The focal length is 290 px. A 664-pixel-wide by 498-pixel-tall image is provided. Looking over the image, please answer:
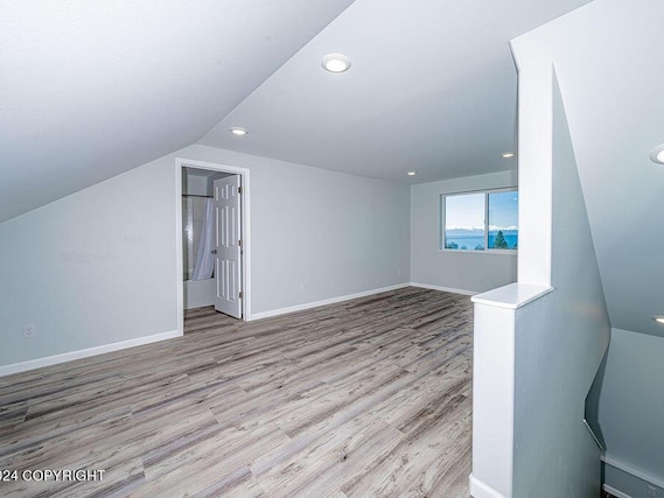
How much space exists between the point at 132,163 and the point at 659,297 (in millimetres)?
5131

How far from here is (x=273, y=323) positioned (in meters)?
4.02

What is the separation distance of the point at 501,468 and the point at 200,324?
3765 mm

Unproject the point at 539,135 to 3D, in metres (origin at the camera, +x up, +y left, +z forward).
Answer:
(0.62, -1.13, 1.50)

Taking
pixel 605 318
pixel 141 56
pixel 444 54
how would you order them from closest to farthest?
pixel 141 56 → pixel 444 54 → pixel 605 318

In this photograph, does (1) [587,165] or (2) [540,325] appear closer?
(2) [540,325]

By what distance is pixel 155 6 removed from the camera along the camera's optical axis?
831 millimetres

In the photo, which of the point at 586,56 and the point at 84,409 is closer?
the point at 586,56

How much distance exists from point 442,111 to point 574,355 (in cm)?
216

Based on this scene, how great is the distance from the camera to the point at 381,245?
588 centimetres

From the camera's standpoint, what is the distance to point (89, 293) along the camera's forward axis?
305cm

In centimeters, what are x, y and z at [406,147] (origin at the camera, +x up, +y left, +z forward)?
(128, -95, 356)

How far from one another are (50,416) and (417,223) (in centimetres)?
602

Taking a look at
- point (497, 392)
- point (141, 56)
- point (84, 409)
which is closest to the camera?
point (141, 56)

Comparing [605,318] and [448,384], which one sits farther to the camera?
[605,318]

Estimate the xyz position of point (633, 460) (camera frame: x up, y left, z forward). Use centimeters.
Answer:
(-272, -389, 351)

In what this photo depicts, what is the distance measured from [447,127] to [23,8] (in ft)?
9.78

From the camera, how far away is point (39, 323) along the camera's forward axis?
2826mm

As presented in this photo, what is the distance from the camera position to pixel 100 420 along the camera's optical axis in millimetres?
2048

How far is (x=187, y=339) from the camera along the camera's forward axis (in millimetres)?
3474

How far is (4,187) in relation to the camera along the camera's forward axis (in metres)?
1.68

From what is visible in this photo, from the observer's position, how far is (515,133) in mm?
2952

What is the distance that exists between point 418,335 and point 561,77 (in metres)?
2.81
